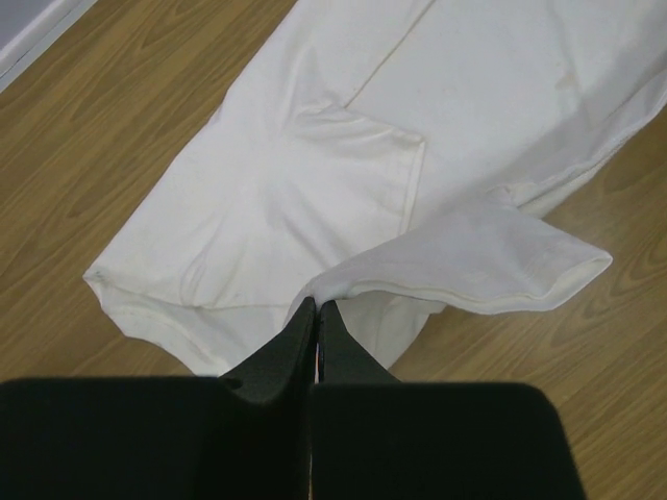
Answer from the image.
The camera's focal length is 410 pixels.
I want to know how far the spot at pixel column 416, row 367 is from the camera.
[A] 356 mm [B] 176 mm
=> [A]
How much further from the camera does the spot at pixel column 89, row 97 appear to be than the spot at pixel column 348, row 351?
[A] 571 mm [B] 1116 mm [C] 2182 mm [D] 292 mm
=> [D]
What's the straight distance from the spot at pixel column 229, row 71 over to the spot at pixel column 348, row 351?
[A] 704 mm [B] 251 mm [C] 354 mm [D] 499 mm
=> [C]
What's the spatial distance between the spot at pixel column 89, row 97 and the spot at pixel column 243, row 35?
[A] 108 mm [B] 50 mm [C] 74 mm [D] 160 mm
=> [D]
please estimate depth for the spot at pixel column 243, row 35
[A] 372 mm [B] 113 mm [C] 205 mm
=> [A]
how far away is the spot at pixel column 602, row 96 from the camera in this shot
[A] 747 mm [B] 341 mm [C] 1633 mm
=> [B]
Depth to the spot at pixel column 265, row 203, please.
[A] 733 mm [B] 1036 mm [C] 519 mm [D] 367 mm
=> [D]
